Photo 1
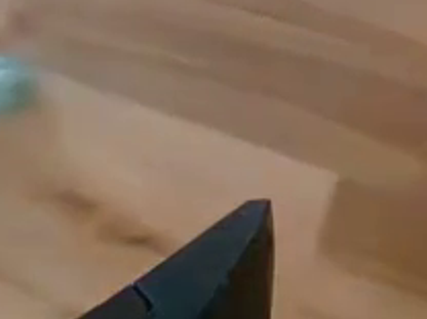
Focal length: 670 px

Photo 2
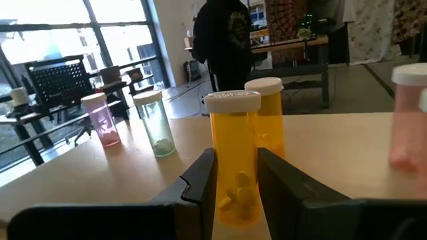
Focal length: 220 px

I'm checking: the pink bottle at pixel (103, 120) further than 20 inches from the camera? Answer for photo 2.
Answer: No
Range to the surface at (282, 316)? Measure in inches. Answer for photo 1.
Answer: 9.7
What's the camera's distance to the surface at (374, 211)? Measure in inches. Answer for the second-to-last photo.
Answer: 8.7
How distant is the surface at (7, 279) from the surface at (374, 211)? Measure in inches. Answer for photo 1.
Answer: 6.4
